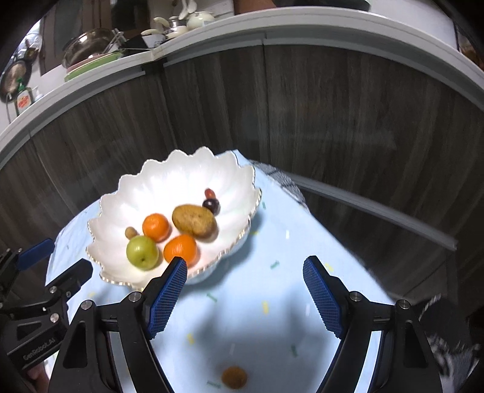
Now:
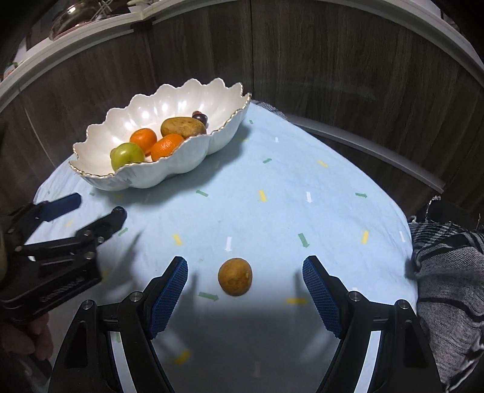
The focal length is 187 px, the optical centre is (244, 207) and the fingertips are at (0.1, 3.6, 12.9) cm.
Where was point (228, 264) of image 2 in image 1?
[230, 371]
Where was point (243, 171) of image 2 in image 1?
[250, 275]
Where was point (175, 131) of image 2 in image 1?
[186, 226]
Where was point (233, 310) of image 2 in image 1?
out of view
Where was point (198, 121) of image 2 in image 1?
[208, 214]
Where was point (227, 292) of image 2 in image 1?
[229, 386]
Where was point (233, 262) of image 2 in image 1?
[232, 371]
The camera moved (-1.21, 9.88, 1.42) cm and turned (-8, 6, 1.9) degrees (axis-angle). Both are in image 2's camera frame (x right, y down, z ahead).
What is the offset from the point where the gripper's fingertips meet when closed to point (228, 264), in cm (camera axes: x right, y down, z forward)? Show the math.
In image 1: (230, 371)
Lens distortion: too large to triangulate
Estimated depth ≈ 13.3 cm
Right of the camera = (x − centre x) × depth ÷ focal length = (228 − 244) × 13.3 ÷ 187 = -1.1 cm
Down from the camera = (y − centre y) × depth ÷ focal length = (264 − 207) × 13.3 ÷ 187 = 4.1 cm
Offset = (right, down, depth) − fingertips = (-1.1, 4.1, 13.3) − (0.1, 3.6, 12.9) = (-1.2, 0.5, 0.4) cm
Between the fingers? yes
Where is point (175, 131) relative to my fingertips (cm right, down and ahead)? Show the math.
In image 1: (186, 226)
Lens distortion: too large to triangulate
Estimated depth ≈ 22.8 cm
Right of the camera ≈ -9.4 cm
Down from the camera ≈ -10.5 cm
Offset = (right, down, depth) − fingertips = (-9.4, -10.5, 22.8) − (0.1, 3.6, 12.9) = (-9.5, -14.1, 9.9) cm
Between the fingers? no
